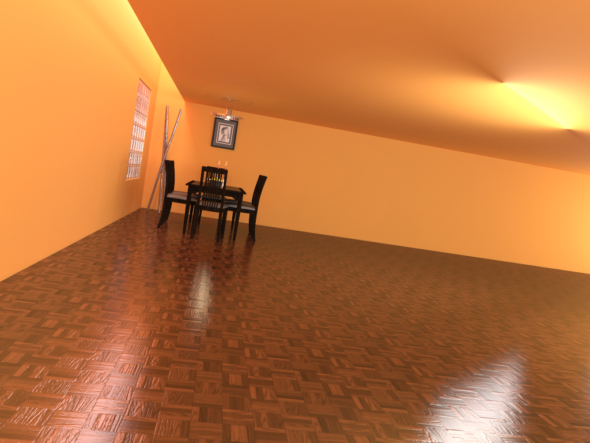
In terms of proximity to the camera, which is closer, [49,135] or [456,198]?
[49,135]

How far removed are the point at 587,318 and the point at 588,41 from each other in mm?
3100

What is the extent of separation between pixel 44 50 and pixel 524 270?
720cm

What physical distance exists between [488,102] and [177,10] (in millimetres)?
2617

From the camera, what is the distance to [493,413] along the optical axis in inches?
84.5

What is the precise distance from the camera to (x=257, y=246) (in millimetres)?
5848

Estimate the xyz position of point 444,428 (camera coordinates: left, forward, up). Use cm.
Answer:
(-56, 193, -78)

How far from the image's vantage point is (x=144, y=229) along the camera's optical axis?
225 inches

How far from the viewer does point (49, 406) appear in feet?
5.30

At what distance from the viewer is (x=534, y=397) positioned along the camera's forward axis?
242cm

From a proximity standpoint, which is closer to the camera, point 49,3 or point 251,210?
point 49,3

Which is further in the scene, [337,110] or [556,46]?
[337,110]

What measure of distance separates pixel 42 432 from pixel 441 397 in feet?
5.13

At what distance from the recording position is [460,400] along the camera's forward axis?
2.23m

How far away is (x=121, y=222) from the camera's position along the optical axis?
19.5ft

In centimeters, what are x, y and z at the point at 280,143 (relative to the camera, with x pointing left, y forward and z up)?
(22, 811, 124)

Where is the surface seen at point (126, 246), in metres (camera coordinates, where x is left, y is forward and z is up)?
(1.49, 4.51, -0.22)

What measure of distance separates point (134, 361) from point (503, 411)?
1563 millimetres

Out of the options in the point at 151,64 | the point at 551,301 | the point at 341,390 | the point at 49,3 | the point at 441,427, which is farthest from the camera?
the point at 151,64

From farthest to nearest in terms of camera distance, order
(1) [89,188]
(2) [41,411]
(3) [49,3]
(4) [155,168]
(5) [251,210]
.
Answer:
(4) [155,168], (5) [251,210], (1) [89,188], (3) [49,3], (2) [41,411]

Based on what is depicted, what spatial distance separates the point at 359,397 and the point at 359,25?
1.93 metres

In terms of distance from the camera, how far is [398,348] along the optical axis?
284 cm

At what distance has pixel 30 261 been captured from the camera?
130 inches
